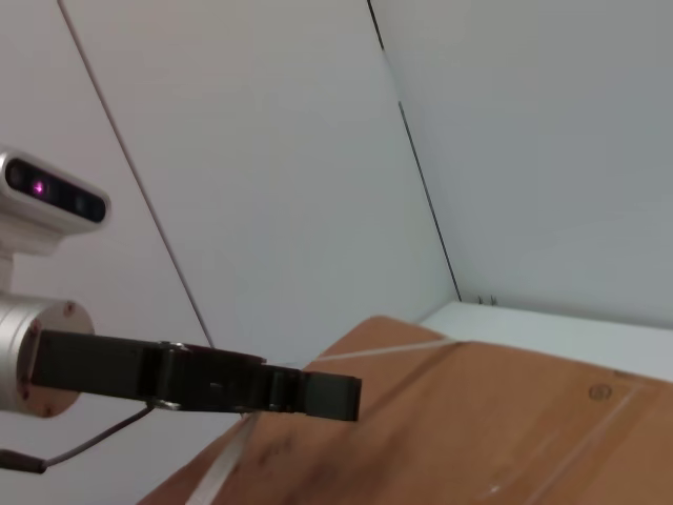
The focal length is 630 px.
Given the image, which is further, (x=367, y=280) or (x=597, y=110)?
(x=367, y=280)

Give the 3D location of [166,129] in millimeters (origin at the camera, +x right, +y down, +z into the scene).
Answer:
(-224, -157, 810)

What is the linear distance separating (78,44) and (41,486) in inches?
20.23

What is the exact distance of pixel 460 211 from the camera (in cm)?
102.2

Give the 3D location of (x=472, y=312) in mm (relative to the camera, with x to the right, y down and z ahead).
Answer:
(209, 96, 1035)

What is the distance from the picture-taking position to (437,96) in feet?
3.117

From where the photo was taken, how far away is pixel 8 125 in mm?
704

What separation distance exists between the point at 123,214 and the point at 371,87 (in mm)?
435

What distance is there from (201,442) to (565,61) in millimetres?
662

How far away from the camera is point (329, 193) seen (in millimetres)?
962

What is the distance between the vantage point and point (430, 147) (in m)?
1.015

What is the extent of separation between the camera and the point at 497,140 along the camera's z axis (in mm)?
884

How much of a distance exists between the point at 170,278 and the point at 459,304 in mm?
500

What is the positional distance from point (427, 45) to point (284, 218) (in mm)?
324

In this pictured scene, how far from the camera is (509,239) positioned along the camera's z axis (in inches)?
37.35

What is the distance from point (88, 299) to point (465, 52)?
580 mm

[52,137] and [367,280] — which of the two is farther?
[367,280]

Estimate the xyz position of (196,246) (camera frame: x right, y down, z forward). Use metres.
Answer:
(-0.195, -0.010, 0.841)

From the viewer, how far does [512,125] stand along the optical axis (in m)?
0.851

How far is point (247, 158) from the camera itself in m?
0.879

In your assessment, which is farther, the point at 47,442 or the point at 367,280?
the point at 367,280
